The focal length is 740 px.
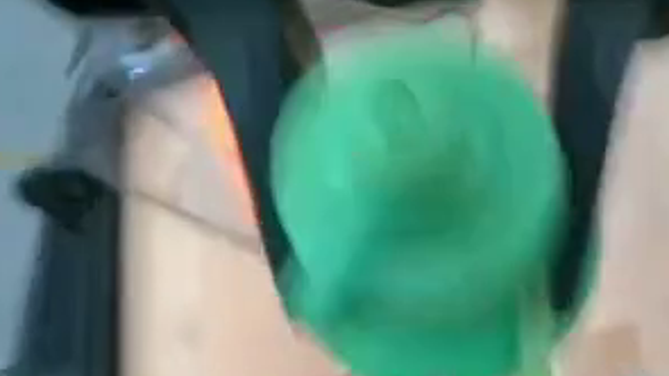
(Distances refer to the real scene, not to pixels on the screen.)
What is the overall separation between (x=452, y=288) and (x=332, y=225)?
21 millimetres

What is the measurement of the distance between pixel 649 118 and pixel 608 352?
0.155 metres

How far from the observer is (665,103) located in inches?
17.67

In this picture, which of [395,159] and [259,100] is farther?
[259,100]

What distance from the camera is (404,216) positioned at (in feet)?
0.356

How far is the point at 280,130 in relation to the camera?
5.14 inches

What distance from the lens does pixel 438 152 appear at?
10.6cm

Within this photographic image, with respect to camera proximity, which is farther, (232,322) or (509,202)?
(232,322)

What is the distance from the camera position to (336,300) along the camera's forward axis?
0.383 feet

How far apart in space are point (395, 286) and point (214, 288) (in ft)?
1.410

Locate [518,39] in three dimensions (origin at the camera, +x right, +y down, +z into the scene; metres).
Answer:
(0.130, -0.104, 0.515)

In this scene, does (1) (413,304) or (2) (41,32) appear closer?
(1) (413,304)

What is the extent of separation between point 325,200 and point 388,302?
19 millimetres

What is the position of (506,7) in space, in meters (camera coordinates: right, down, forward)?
(0.125, -0.129, 0.531)

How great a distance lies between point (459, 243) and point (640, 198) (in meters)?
0.361

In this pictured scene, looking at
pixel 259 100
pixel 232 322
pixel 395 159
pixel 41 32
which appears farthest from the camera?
pixel 41 32

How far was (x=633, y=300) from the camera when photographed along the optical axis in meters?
0.402

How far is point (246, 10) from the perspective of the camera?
13.6 cm

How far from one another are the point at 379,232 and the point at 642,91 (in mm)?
404

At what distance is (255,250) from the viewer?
52.5cm

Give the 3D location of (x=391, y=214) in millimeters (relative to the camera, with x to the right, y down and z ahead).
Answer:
(9, 4, 108)

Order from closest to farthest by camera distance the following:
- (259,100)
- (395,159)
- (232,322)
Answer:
(395,159), (259,100), (232,322)

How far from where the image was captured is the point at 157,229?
573mm
